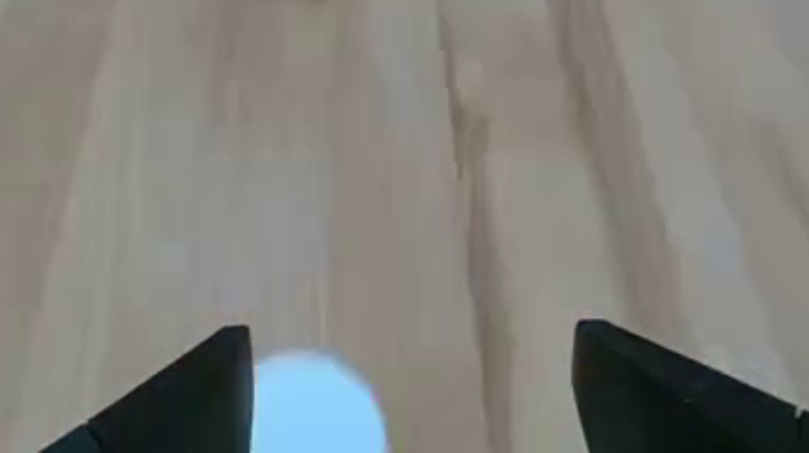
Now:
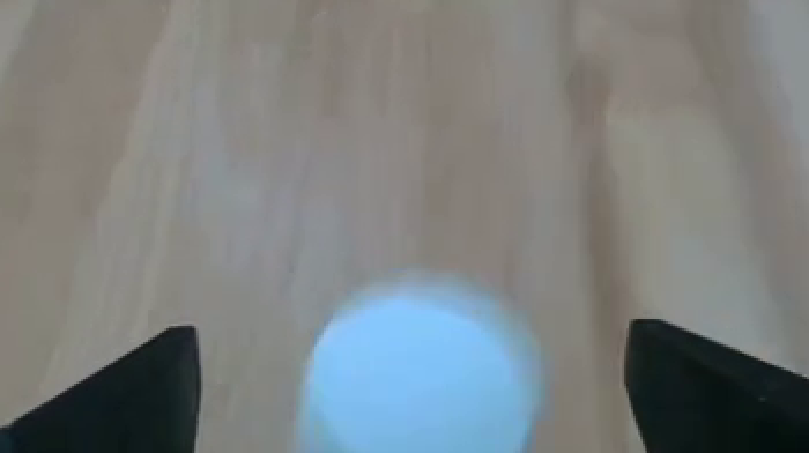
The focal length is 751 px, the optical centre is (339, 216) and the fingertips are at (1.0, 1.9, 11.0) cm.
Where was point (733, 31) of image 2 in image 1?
[597, 63]
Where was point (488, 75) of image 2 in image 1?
[381, 127]
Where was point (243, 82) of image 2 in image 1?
[166, 147]
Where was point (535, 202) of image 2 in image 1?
[423, 241]
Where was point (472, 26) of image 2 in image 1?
[366, 82]
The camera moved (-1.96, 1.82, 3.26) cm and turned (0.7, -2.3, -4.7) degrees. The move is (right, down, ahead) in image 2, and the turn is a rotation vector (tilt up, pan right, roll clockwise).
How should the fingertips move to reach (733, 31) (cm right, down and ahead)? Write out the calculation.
In image 1: (597, 63)
Lens distortion: small
With the camera's turn undone = (597, 63) rotated by (-0.7, 2.3, 4.7) degrees = (642, 93)
Disparity in x = 642 - 733 = -91 px
Pixels from centre = 642 - 339 = 303 px
Depth = (focal length * move right - pixels from centre * move ahead) / disparity = (751 * (-1.96) - 303 * 3.26) / (-91) = (-1471.96 - 987.78) / (-91) = -2459.74 / (-91) = 27.0 cm
Right of the camera = (x - centre x) * depth / focal length = (733 - 339) * 27.0 / 751 = 14.2 cm
Down from the camera = (y - centre y) * depth / focal length = (31 - 216) * 27.0 / 751 = -6.7 cm
Offset = (right, down, depth) - fingertips = (14.2, -6.7, 27.0) - (1.0, 1.9, 11.0) = (13.2, -8.6, 16.0) cm
Between the fingers? no
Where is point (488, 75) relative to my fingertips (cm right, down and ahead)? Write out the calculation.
In image 1: (381, 127)
Lens distortion: small
With the camera's turn undone = (381, 127) rotated by (-0.7, 2.3, 4.7) degrees = (418, 141)
Disparity in x = 418 - 488 = -70 px
Pixels from centre = 418 - 339 = 79 px
Depth = (focal length * move right - pixels from centre * move ahead) / disparity = (751 * (-1.96) - 79 * 3.26) / (-70) = (-1471.96 - 257.54) / (-70) = -1729.5 / (-70) = 24.7 cm
Right of the camera = (x - centre x) * depth / focal length = (488 - 339) * 24.7 / 751 = 4.9 cm
Down from the camera = (y - centre y) * depth / focal length = (75 - 216) * 24.7 / 751 = -4.6 cm
Offset = (right, down, depth) - fingertips = (4.9, -4.6, 24.7) - (1.0, 1.9, 11.0) = (3.9, -6.5, 13.7) cm
Between the fingers? no
